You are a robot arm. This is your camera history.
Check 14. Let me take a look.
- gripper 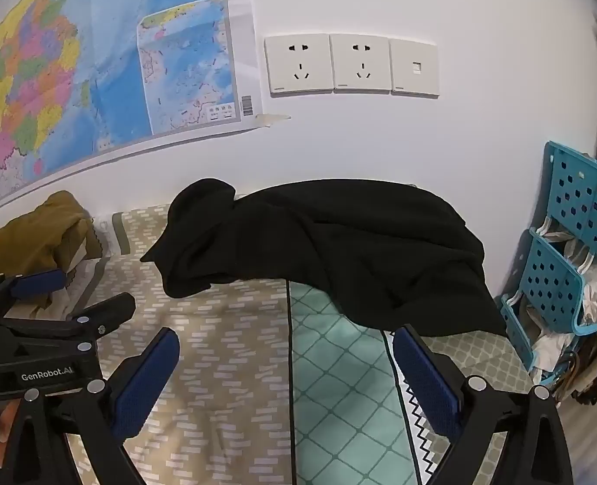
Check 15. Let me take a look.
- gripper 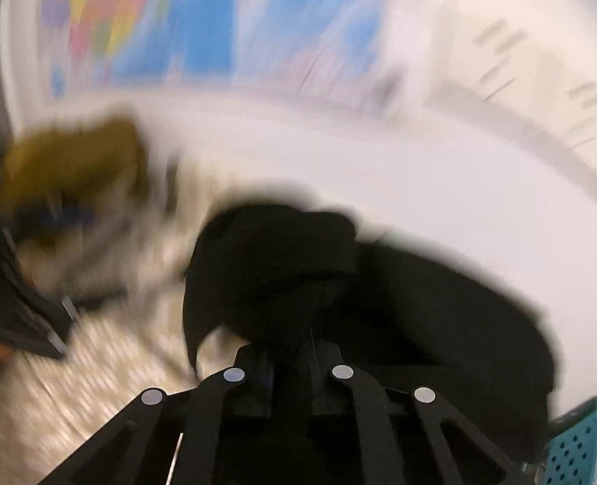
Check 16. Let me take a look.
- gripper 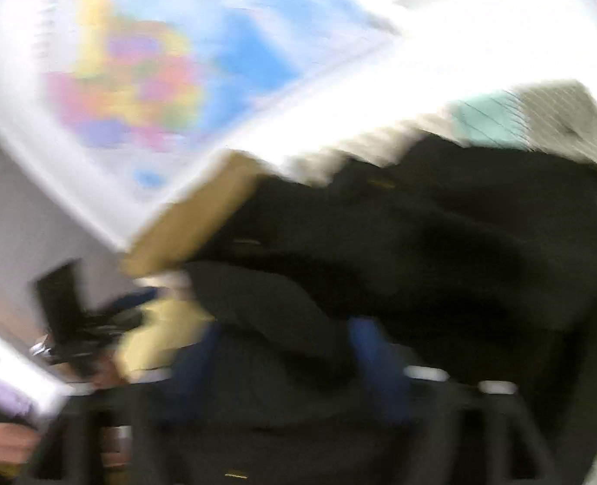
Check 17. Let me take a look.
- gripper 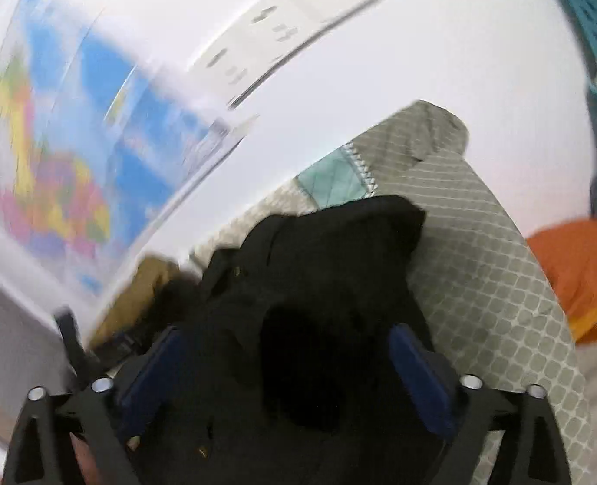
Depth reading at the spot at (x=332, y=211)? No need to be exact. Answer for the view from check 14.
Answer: 11 in.
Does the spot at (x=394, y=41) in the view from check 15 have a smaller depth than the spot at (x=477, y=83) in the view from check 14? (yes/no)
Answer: Yes.
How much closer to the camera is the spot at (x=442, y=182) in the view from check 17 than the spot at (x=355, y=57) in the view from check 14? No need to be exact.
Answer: 2 in.
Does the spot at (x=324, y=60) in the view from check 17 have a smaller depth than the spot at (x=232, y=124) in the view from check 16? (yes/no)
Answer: Yes.
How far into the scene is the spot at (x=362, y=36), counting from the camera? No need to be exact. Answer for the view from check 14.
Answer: 11 in.
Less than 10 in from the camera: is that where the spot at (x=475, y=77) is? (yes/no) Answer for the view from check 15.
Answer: Yes.
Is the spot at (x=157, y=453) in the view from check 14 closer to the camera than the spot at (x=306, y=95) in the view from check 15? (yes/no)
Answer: Yes.
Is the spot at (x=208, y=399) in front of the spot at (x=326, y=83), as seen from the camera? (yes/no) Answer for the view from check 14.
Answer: Yes.
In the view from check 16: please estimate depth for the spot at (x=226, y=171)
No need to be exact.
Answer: 16 in.
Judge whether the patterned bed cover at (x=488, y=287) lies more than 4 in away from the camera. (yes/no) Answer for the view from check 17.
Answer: Yes.
